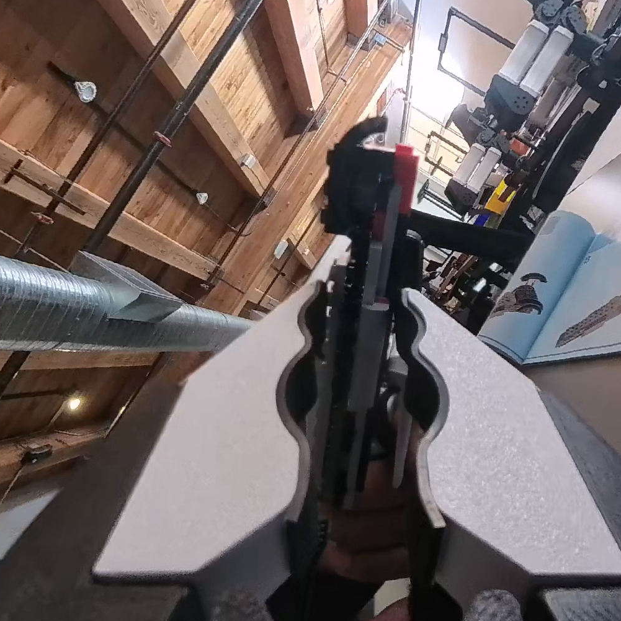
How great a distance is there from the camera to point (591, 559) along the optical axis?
6.0 cm

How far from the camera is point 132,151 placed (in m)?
4.26

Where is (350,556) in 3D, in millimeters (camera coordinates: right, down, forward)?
(21, 119, 232)

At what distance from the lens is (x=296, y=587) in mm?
262

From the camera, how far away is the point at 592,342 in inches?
10.69

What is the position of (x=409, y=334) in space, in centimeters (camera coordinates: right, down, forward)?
(2.6, 0.7, 12.3)

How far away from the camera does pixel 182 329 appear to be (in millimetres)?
4539

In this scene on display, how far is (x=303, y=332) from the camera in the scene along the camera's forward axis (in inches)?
4.37

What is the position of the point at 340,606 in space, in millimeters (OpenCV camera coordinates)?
(19, 167, 272)

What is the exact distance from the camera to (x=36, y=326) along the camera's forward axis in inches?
110.02

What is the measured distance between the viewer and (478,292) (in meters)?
3.65

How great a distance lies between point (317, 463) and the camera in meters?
0.16
